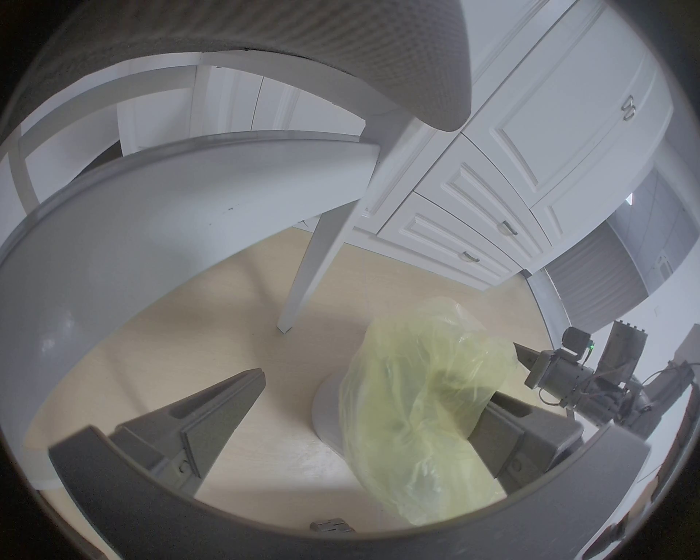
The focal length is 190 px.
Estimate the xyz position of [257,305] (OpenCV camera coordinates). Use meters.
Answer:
(-0.203, 0.054, 0.391)

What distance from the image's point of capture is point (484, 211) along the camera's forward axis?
0.482 m

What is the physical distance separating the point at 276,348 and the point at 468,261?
755mm

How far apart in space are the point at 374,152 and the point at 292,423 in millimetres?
423

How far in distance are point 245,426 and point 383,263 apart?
602mm

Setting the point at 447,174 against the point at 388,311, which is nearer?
the point at 447,174

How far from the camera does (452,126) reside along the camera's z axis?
0.249 ft

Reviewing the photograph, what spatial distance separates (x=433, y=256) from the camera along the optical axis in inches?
26.45

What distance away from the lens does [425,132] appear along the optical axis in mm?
322

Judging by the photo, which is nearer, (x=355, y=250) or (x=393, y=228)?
(x=393, y=228)

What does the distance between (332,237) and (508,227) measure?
26.91 inches

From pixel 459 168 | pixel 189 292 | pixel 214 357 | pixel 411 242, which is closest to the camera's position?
pixel 214 357

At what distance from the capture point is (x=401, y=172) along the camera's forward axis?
1.320ft

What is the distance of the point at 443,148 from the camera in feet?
1.124

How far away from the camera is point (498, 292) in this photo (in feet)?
3.557

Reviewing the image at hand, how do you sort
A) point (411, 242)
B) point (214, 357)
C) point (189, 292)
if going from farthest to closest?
point (411, 242) > point (189, 292) > point (214, 357)

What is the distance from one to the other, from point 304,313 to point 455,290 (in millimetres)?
703

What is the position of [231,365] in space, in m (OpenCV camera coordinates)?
(-0.226, 0.161, 0.306)

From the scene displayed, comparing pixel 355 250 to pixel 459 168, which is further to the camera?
pixel 355 250

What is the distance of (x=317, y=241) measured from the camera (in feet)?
0.596

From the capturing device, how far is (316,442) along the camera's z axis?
0.977ft

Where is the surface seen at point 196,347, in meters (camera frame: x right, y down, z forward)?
(-0.295, 0.128, 0.289)

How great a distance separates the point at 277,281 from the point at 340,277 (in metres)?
0.178
